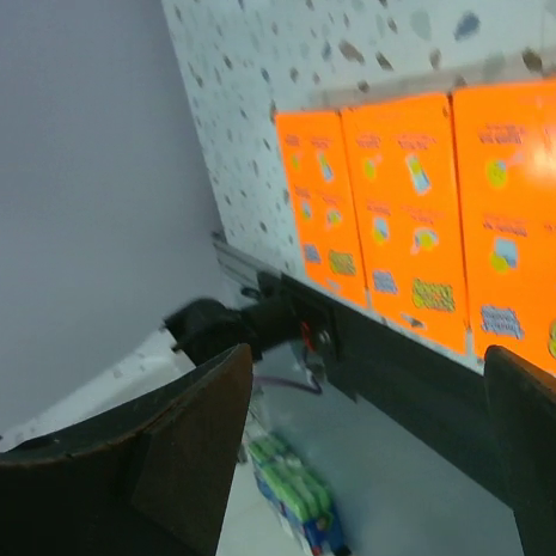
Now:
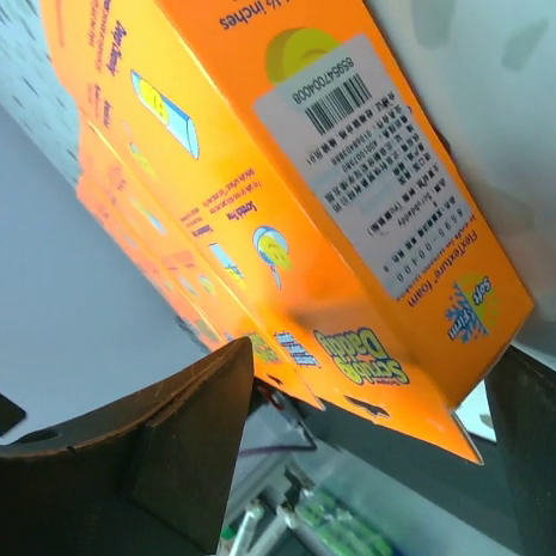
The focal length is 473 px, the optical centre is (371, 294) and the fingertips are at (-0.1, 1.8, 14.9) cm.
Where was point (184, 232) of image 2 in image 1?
[463, 210]
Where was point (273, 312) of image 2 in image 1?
[514, 295]
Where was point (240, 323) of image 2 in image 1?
[435, 274]
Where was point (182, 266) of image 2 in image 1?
[404, 216]
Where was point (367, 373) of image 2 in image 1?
out of view
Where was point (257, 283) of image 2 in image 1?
[529, 278]
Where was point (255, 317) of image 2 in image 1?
[473, 285]
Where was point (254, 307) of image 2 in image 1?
[487, 283]
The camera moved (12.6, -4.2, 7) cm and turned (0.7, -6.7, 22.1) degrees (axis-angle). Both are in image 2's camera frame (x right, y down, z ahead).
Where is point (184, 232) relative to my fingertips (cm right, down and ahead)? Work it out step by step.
Same point in image 1: (463, 210)
Lens distortion: small
Corrected for the turn = (463, 210) rotated by (-0.7, 6.7, -22.1) degrees = (482, 174)
Parallax in x = 482 - 184 = 298 px
Pixels from centre = 482 - 371 = 111 px
Depth = (focal length * move right - pixels from centre * move ahead) / parallax = (473 * 12.6 - 111 * 7) / 298 = (5959.8 - 777) / 298 = 5182.8 / 298 = 17.4 cm
Right of the camera = (x - centre x) * depth / focal length = (184 - 371) * 17.4 / 473 = -6.9 cm
Down from the camera = (y - centre y) * depth / focal length = (232 - 294) * 17.4 / 473 = -2.3 cm
Offset = (right, down, depth) - fingertips = (-6.9, -2.3, 17.4) - (-0.1, 1.8, 14.9) = (-6.8, -4.1, 2.5) cm
Would the fingertips close on that exact spot? no
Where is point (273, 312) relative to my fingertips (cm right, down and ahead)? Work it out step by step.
Same point in image 1: (514, 295)
Lens distortion: small
Corrected for the turn = (514, 295) rotated by (-0.7, 6.7, -22.1) degrees = (566, 234)
Parallax in x = 566 - 273 = 293 px
Pixels from centre = 566 - 371 = 195 px
Depth = (focal length * move right - pixels from centre * move ahead) / parallax = (473 * 12.6 - 195 * 7) / 293 = (5959.8 - 1365) / 293 = 4594.8 / 293 = 15.7 cm
Right of the camera = (x - centre x) * depth / focal length = (273 - 371) * 15.7 / 473 = -3.3 cm
Down from the camera = (y - centre y) * depth / focal length = (312 - 294) * 15.7 / 473 = 0.6 cm
Offset = (right, down, depth) - fingertips = (-3.3, 0.6, 15.7) - (-0.1, 1.8, 14.9) = (-3.2, -1.2, 0.8) cm
Would the fingertips close on that exact spot? maybe
